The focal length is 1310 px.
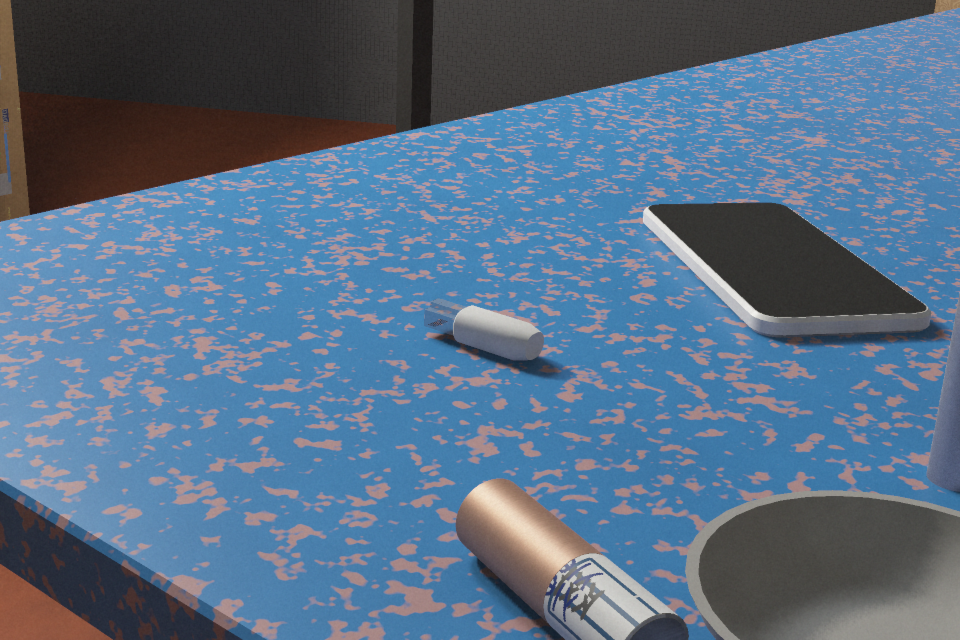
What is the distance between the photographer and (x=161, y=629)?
33.4 centimetres

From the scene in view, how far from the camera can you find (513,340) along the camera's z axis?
1.516ft

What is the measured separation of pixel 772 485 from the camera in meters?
0.39

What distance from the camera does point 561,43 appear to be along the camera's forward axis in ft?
12.32

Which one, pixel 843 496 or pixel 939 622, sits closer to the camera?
pixel 939 622

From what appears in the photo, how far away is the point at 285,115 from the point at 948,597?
3.81 metres

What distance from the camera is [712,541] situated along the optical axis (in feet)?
1.04

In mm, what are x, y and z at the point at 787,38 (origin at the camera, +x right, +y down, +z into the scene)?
(850, -778, 3619)

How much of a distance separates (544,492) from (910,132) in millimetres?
557

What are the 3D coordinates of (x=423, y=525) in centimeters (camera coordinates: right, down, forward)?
(-1.6, 5.6, 36.0)

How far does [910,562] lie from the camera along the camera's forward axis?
0.33m

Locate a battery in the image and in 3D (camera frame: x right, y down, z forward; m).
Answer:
(559, 569), at (0.019, 0.058, 0.307)

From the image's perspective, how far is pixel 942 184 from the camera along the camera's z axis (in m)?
0.72

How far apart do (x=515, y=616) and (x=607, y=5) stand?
3522 mm

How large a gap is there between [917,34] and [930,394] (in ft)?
2.87

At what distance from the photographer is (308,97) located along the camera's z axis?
397.7cm

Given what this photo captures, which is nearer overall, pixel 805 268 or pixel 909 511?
pixel 909 511

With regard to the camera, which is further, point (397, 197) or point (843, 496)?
point (397, 197)
